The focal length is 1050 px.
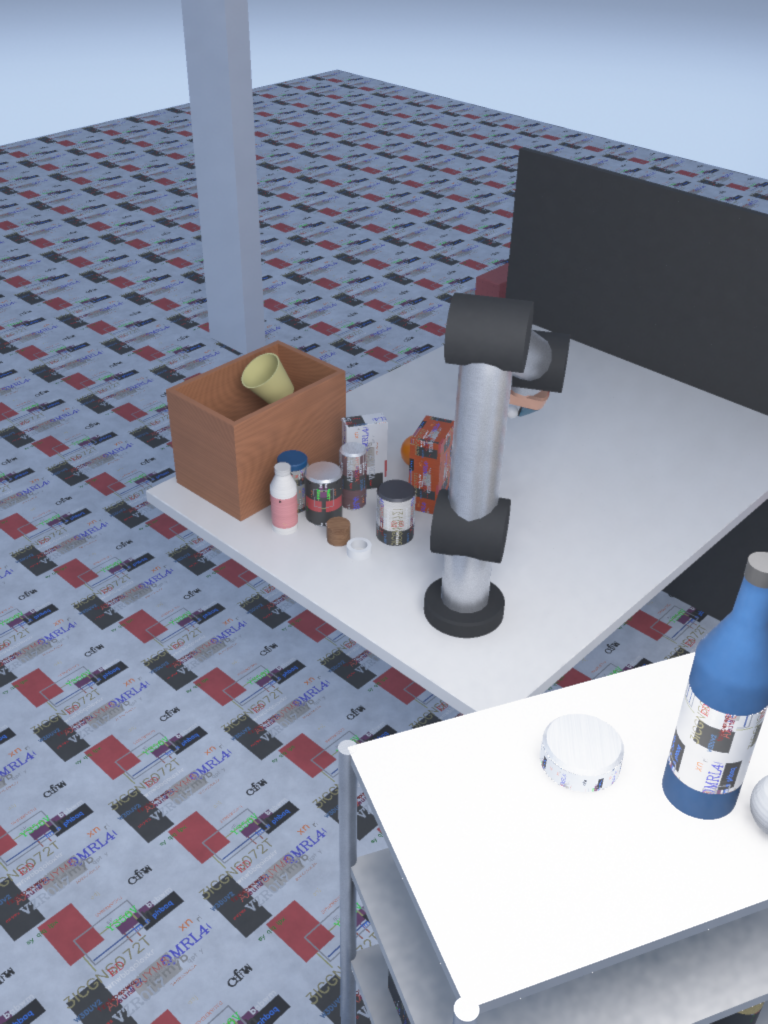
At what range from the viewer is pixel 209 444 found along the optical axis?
6.661ft

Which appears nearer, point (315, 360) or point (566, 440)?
point (315, 360)

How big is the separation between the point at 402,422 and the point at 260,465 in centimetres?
46.2

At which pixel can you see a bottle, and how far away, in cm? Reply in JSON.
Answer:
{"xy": [284, 500], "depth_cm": 199.4}

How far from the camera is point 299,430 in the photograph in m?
2.095

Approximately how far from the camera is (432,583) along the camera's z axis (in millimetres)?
1874

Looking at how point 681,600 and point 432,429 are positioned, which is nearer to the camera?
point 432,429

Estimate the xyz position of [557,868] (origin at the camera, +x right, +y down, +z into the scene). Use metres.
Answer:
(0.167, 0.342, 1.007)

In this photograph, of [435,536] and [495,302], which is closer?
[495,302]

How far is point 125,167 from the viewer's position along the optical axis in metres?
5.790

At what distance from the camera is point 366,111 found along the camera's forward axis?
22.313 feet

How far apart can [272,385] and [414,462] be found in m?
0.326

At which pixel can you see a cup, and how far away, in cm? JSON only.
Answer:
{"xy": [267, 378], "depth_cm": 217.2}

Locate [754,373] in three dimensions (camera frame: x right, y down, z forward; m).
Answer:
(0.859, -0.321, 2.430)

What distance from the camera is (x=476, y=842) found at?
1.029 metres

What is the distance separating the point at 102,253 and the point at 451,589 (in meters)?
3.558

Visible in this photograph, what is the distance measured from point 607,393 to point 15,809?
1645 millimetres

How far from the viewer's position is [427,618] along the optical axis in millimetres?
1836

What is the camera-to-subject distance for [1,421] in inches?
140.67
